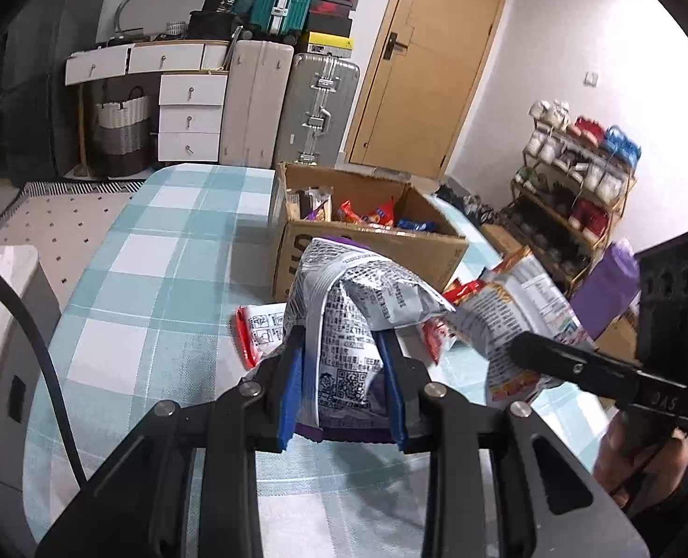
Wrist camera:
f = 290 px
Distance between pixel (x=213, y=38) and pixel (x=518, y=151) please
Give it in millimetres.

2405 mm

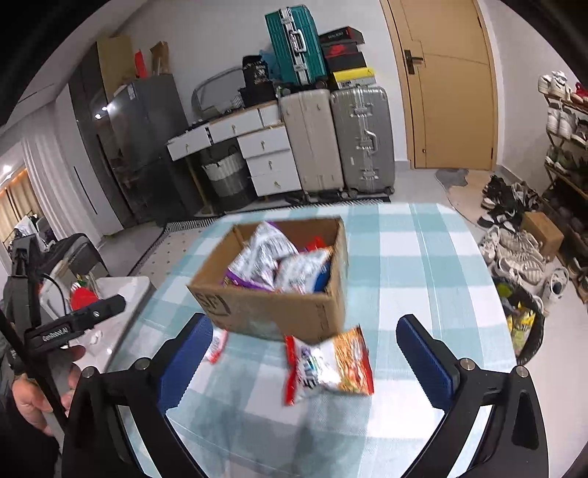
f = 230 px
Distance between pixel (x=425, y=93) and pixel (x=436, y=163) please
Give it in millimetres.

737 mm

